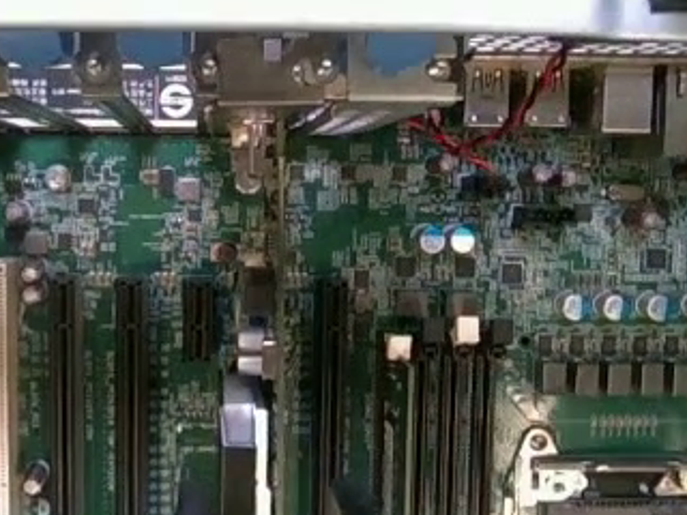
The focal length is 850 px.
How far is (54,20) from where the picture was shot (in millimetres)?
103

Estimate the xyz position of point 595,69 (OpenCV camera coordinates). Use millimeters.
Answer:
(69, -52, 248)

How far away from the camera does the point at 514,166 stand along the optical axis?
270 mm

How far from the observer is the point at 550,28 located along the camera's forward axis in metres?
0.114

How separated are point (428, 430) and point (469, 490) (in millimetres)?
23

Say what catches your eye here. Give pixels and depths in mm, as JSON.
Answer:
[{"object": "motherboard", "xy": [151, 239], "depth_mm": 255}]

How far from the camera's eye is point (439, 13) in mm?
111

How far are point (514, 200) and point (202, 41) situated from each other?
150 millimetres

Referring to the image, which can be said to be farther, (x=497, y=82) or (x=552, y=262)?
(x=552, y=262)

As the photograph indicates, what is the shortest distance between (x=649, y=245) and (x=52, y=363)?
189 mm

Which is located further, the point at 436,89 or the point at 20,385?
the point at 20,385

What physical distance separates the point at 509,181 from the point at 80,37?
0.155 m

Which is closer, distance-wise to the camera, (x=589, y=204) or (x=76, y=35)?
(x=76, y=35)

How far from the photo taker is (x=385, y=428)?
0.270 m

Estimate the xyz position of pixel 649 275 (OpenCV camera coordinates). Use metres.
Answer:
(0.095, 0.006, 0.282)

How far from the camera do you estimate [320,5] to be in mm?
108

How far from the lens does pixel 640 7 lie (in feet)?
0.384

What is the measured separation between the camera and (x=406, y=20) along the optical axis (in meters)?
0.111
